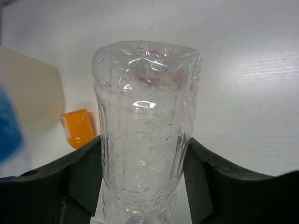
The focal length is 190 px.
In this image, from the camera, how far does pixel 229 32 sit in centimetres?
33.3

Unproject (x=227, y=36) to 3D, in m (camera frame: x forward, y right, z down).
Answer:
(0.335, 0.140, -0.140)

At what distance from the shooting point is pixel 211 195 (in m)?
0.08

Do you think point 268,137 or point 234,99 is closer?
point 268,137

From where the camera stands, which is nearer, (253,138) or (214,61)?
(253,138)

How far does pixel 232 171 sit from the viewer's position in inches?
2.88

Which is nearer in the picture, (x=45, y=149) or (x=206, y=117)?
(x=206, y=117)

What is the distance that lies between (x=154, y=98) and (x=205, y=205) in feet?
0.39

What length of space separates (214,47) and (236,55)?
43 millimetres

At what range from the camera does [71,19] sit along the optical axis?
521 mm

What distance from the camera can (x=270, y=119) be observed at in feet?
0.98

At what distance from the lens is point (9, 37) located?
66.5 centimetres

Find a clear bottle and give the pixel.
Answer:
(145, 93)

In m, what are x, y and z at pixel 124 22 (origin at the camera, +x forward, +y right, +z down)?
(0.438, -0.061, -0.217)

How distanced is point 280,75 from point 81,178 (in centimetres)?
33.2

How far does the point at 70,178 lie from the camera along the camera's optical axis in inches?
3.20

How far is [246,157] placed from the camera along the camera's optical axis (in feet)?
1.02

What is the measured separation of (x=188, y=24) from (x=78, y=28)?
0.31m
